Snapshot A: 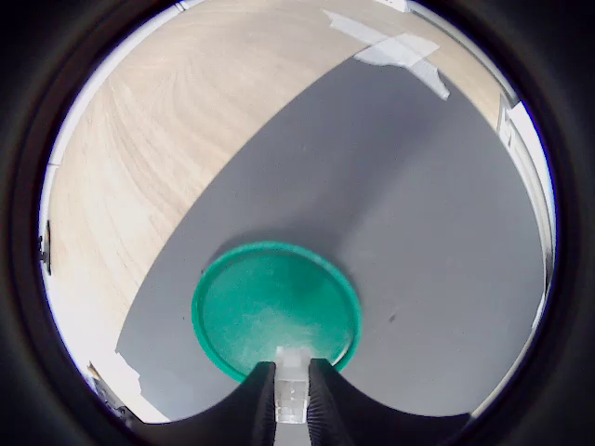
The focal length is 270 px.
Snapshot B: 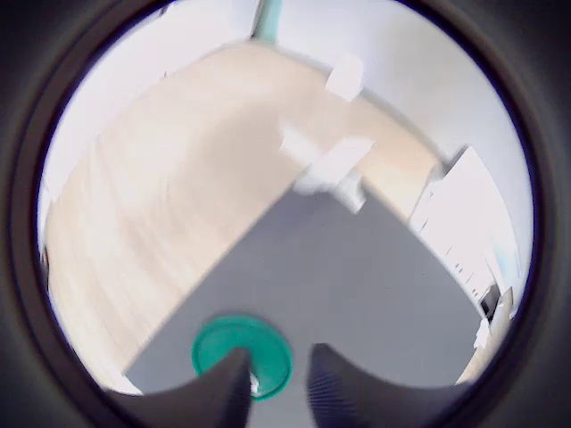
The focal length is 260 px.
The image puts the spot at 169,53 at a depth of 259 mm.
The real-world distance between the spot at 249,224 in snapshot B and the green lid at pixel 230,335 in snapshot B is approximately 102 mm.
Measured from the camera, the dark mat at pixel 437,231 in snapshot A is 121 mm away.
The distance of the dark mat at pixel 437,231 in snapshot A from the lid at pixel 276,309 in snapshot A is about 92 mm.
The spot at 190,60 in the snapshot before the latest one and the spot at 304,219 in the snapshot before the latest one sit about 156 mm from each other.
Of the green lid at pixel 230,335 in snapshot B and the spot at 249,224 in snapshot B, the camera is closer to the green lid at pixel 230,335 in snapshot B.
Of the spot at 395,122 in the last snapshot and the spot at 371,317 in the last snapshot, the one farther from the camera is the spot at 395,122 in the last snapshot.
